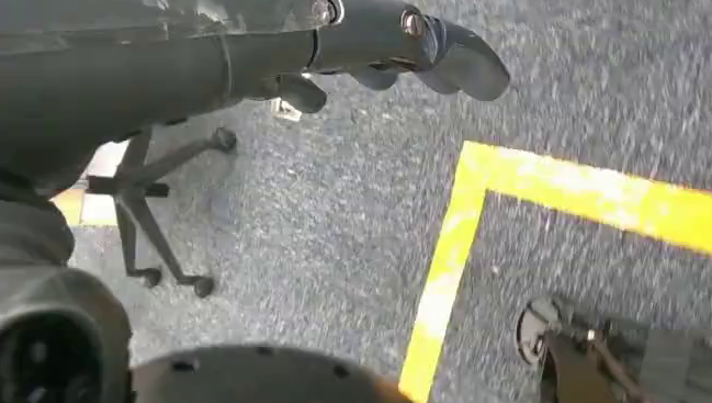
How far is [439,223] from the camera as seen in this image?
0.631 m

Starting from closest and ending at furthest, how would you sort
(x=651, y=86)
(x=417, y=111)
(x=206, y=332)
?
(x=651, y=86)
(x=417, y=111)
(x=206, y=332)

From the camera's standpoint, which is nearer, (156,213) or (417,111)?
(417,111)

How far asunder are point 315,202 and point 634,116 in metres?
0.491

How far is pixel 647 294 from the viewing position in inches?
17.82

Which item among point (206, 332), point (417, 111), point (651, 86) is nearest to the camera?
point (651, 86)

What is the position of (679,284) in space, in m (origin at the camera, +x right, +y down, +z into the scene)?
(0.320, 0.082, 0.435)

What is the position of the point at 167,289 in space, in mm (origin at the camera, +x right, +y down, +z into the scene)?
(-433, 205, 1119)

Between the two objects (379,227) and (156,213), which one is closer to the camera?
(379,227)

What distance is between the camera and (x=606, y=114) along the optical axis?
0.498 m

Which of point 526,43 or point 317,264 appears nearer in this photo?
point 526,43

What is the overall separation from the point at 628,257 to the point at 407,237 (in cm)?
28.9

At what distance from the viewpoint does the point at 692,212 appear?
434 mm

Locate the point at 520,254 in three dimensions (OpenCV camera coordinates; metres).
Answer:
(0.197, 0.063, 0.548)

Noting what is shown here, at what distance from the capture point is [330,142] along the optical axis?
0.789 m

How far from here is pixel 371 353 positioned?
2.273ft

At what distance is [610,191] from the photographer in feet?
1.598

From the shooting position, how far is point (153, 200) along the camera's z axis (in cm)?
118.1

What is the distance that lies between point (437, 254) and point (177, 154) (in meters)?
0.686

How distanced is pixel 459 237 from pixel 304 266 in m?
0.308

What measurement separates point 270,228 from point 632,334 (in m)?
0.620

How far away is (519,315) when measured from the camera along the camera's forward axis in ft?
1.776

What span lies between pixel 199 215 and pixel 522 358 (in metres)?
0.757
